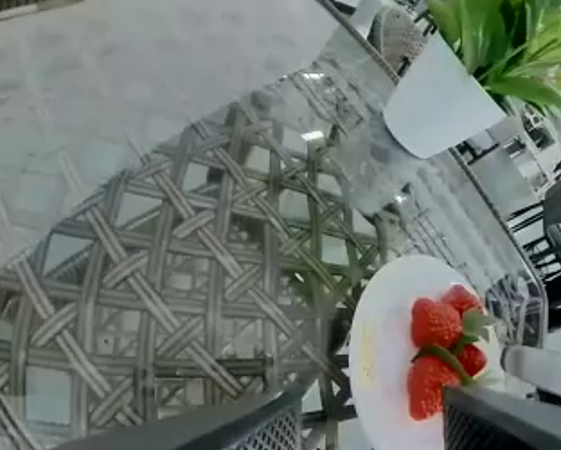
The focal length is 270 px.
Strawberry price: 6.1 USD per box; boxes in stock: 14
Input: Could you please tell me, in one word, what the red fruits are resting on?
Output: Plate
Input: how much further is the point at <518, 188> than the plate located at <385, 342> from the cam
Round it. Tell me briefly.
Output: Looks like 232 centimeters.
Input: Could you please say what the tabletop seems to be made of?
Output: The tabletop seems to be made of clear glass over a woven lattice.
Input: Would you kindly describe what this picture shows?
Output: A white plate of red strawberries sits on a glass-topped table with a woven pattern beneath it, near a green plant in a white pot, with parts of a gripper visible at the bottom edge.
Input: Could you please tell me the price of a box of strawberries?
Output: 6.1 USD per box
